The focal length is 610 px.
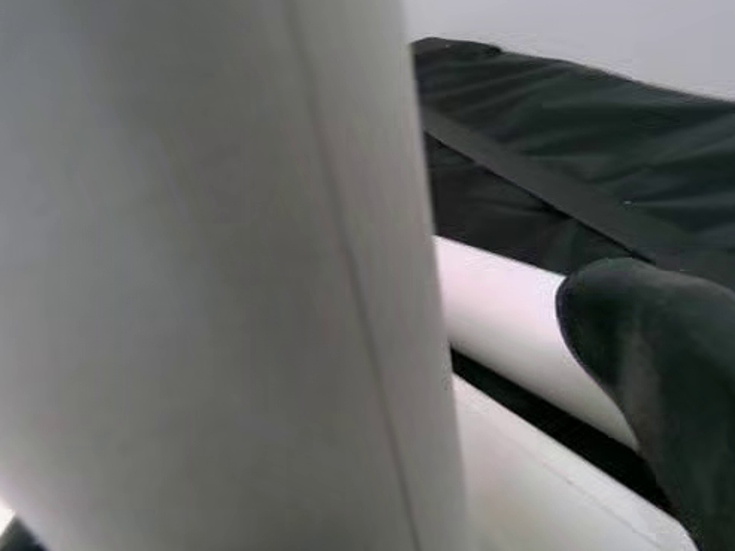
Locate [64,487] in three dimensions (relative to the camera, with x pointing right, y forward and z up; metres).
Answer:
(-0.032, 0.062, -0.023)

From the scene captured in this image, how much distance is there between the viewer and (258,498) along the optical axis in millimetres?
66

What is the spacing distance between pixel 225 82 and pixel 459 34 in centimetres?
51.3

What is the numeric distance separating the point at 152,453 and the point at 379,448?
2.5 cm

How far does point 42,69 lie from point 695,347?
7.3cm

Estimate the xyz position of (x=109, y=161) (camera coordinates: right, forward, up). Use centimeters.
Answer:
(-2.2, 5.0, 1.0)

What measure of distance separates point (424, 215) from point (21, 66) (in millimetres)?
47

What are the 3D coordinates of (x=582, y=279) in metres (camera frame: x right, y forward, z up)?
(0.035, 0.101, -0.001)

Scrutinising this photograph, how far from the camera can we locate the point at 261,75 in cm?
5.0

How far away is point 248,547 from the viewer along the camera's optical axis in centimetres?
6.8

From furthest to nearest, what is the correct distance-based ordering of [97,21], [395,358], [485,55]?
[485,55] > [395,358] > [97,21]

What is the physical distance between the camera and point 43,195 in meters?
0.050

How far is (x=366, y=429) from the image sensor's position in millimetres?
68

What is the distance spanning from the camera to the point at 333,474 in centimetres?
6.7

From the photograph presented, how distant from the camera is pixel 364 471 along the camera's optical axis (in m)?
0.070

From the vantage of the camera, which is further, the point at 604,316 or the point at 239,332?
the point at 604,316

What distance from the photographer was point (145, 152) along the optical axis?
0.050 meters

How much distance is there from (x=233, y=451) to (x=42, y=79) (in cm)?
3.9

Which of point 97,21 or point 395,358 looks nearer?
point 97,21

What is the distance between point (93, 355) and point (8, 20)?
29mm

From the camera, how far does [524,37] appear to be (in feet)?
1.755

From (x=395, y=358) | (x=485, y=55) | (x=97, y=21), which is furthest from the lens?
(x=485, y=55)
